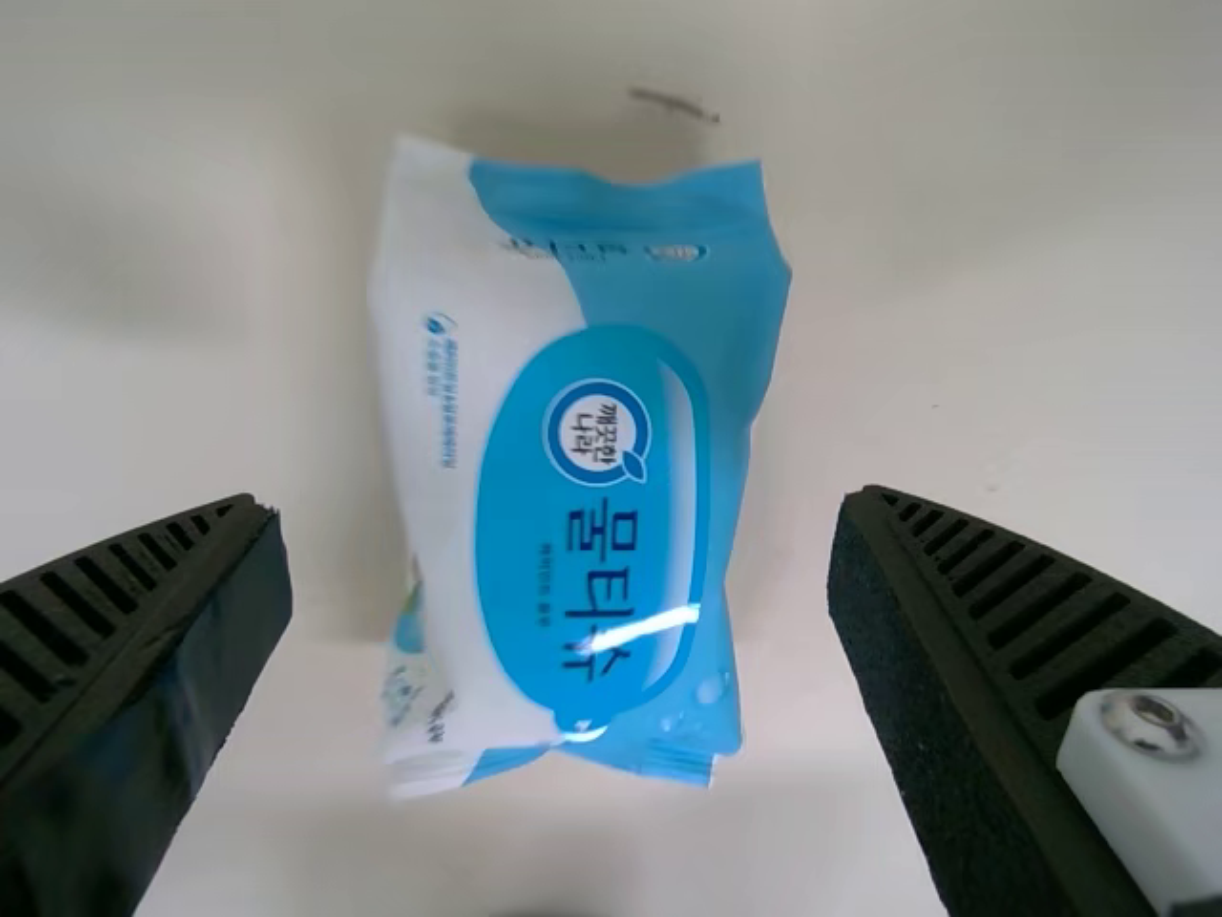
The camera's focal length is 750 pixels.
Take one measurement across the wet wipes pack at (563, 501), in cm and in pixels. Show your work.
Physical span ≈ 12.2 cm
Opposite edges: (545, 750), (587, 175)
Apparent span = √((587 − 545)² + (750 − 175)²) = 577 px
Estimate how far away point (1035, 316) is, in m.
0.212
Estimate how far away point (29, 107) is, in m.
0.153
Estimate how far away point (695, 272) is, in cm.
14.4
